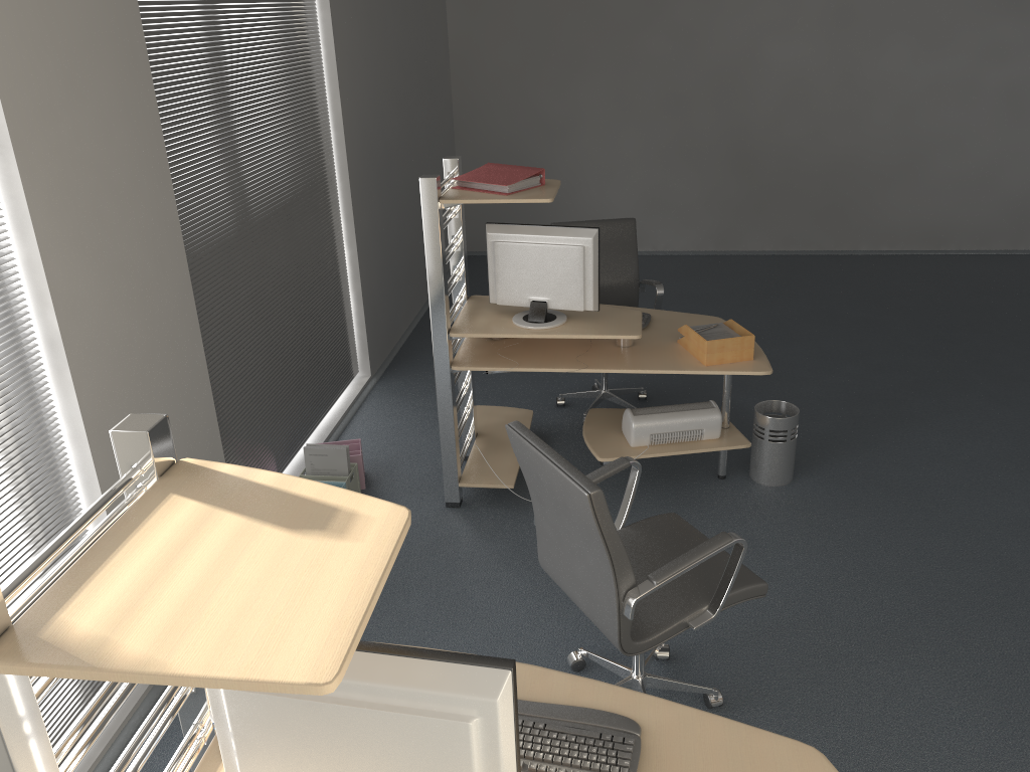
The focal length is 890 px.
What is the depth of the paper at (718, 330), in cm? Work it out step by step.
Edges: (690, 327), (740, 336)
Physical size ~ 23.0 cm
Size in pixels = sqrt((740 - 690)**2 + (336 - 327)**2) = 51 px
Distance from the camera = focal length * physical size / size in pixels = 890 * 23.0 / 51 = 401.4 cm
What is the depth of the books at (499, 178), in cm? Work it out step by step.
Edges: (457, 175), (544, 184)
Physical size ~ 37.9 cm
Size in pixels = sqrt((544 - 457)**2 + (184 - 175)**2) = 87 px
Distance from the camera = focal length * physical size / size in pixels = 890 * 37.9 / 87 = 387.7 cm
